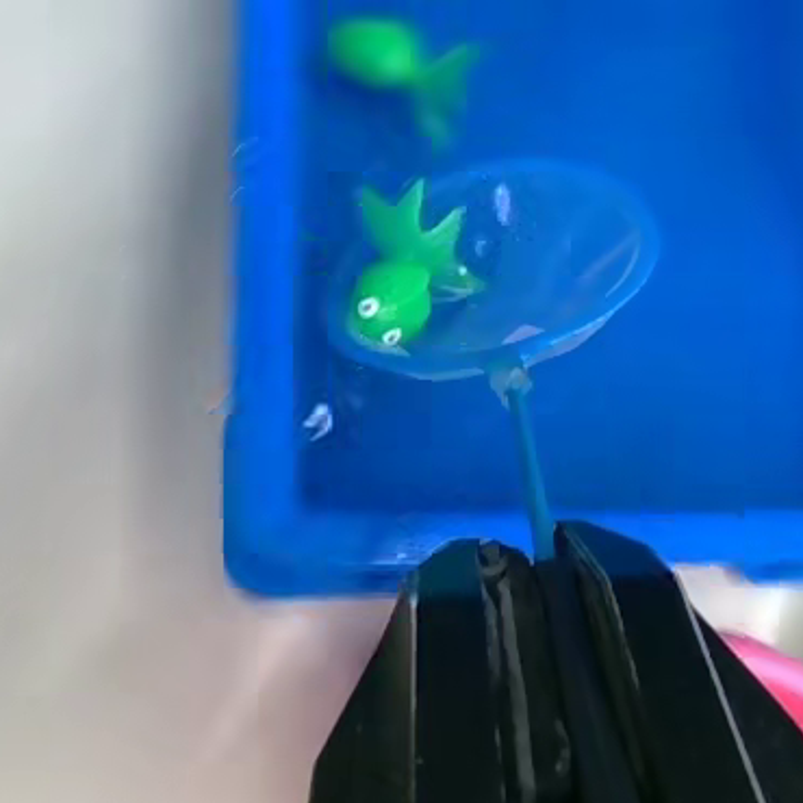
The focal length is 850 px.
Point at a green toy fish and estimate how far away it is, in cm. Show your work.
Location: (372, 51)
Endpoints: (328, 51), (463, 98)
Size in the image = sqrt((463 - 328)^2 + (98 - 51)^2) = 143 px
Real size ≈ 3.9 cm
Depth = focal length * real size / size in the image = 850 * 3.9 / 143 = 23.2 cm
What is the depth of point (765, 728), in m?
0.06
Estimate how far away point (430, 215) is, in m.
0.21
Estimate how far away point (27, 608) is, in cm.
20.6
